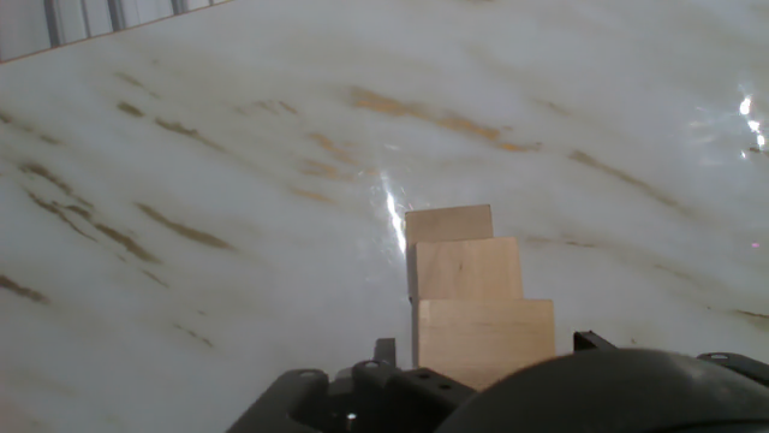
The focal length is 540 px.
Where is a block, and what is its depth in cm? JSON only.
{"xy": [469, 270], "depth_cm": 25.1}
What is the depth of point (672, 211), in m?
0.348
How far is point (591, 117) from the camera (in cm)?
35.9
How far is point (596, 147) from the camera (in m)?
0.356
